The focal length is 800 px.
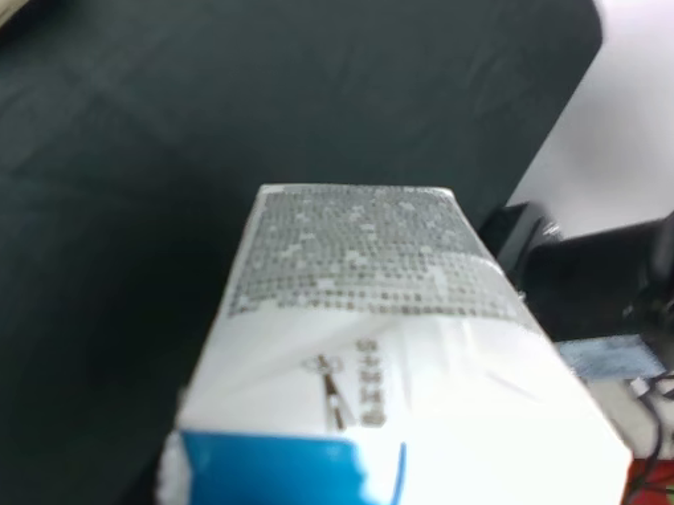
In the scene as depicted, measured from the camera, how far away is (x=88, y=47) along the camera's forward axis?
352 mm

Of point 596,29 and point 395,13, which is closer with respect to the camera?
point 395,13

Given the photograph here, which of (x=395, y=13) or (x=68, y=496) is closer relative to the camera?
(x=68, y=496)

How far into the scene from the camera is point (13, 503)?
0.305 meters

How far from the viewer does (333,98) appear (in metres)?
0.468

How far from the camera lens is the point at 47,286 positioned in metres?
0.324

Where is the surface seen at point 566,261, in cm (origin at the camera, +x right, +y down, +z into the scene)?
(14.5, 0.6, 52.1)

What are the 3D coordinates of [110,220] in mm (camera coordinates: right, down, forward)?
(-99, -14, 349)

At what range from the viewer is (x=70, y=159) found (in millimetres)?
339

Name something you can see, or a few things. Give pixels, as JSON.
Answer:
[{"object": "carton", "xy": [385, 391]}]

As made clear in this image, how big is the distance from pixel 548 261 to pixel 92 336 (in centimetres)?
31.5

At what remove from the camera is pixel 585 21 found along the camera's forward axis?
2.314ft

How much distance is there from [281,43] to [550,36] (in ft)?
0.988

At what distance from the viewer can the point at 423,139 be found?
52.6 cm

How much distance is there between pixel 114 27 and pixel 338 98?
5.85 inches

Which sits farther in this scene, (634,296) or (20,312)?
(634,296)

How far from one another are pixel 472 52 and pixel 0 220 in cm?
37.1

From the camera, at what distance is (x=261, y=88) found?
0.428m
